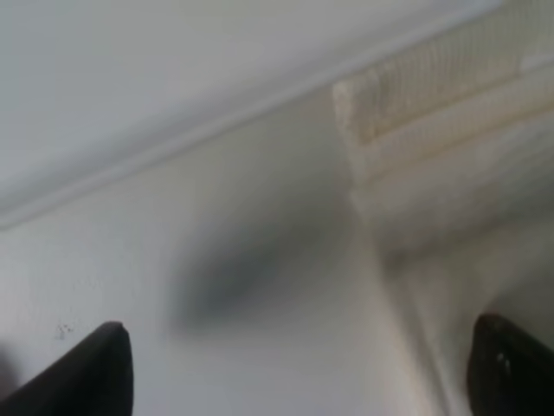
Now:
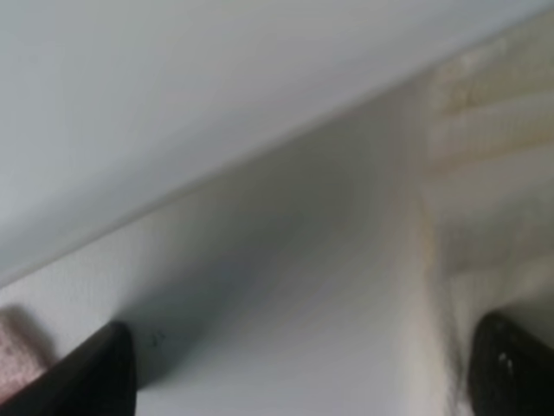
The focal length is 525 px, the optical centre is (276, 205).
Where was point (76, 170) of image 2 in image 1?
out of view
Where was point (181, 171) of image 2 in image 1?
[79, 179]
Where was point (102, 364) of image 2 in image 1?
on the gripper
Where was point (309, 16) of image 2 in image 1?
[185, 58]
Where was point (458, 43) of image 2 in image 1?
[307, 88]
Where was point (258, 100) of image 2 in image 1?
[144, 123]
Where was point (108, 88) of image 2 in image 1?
[20, 107]
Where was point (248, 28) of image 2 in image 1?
[136, 65]
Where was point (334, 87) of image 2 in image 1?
[207, 116]
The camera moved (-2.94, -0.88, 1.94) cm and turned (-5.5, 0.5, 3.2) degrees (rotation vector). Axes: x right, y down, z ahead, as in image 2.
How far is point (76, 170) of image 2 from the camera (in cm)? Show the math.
In image 1: out of view, so can't triangulate
Depth ≈ 10.3 cm
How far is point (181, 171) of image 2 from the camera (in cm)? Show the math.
In image 1: (79, 179)
Lens distortion: small
With the camera's turn undone = (79, 179) rotated by (5.5, -0.5, -3.2) degrees = (69, 139)
Disparity in x = 69 − 181 = -112 px
Pixels from centre = 69 − 276 = -207 px
Depth = (focal length × move right − pixels from centre × move ahead) / disparity = (525 × (-2.94) − (-207) × 1.94) / (-112) = (-1543.5 − (-401.58)) / (-112) = -1141.92 / (-112) = 10.2 cm
